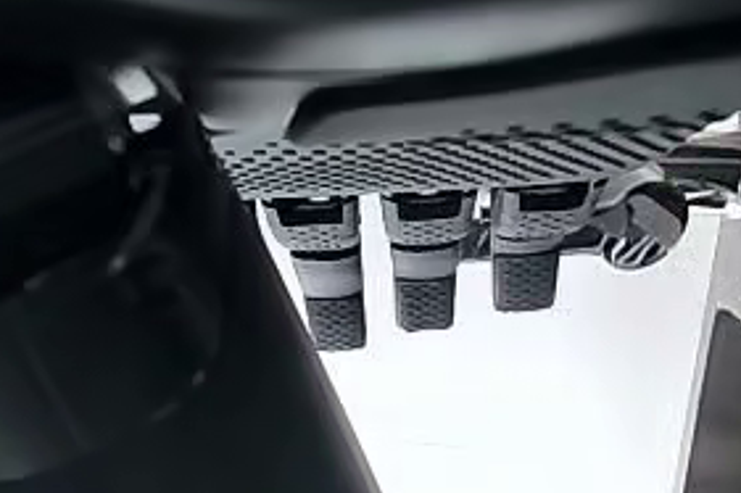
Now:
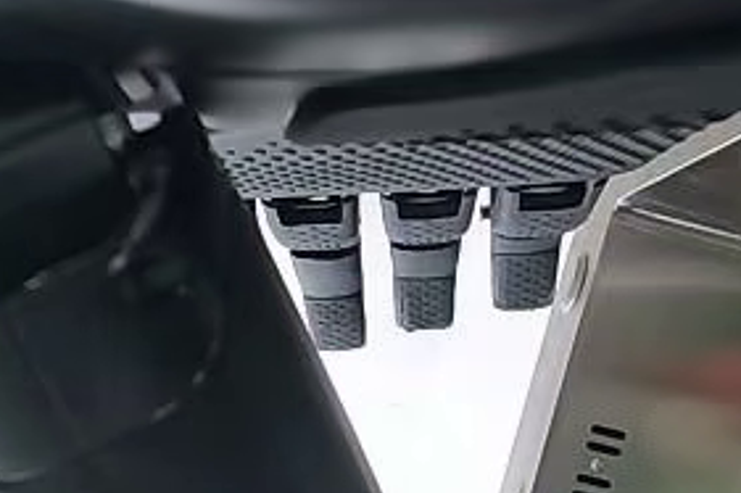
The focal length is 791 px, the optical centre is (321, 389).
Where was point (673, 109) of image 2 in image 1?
on the gripper
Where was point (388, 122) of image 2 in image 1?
on the gripper
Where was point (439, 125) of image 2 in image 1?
on the gripper
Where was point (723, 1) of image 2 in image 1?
on the gripper
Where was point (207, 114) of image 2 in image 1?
on the gripper
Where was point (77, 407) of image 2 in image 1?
on the gripper
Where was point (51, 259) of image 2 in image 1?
on the gripper
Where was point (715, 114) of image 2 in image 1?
on the gripper
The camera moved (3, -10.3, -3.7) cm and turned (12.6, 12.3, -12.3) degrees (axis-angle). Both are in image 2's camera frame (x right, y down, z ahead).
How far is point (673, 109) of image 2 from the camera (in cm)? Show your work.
Same point in image 1: it moves with the camera, so can't triangulate
Estimated depth ≈ 6.1 cm
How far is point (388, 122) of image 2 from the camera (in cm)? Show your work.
Same point in image 1: it moves with the camera, so can't triangulate
Estimated depth ≈ 6.2 cm
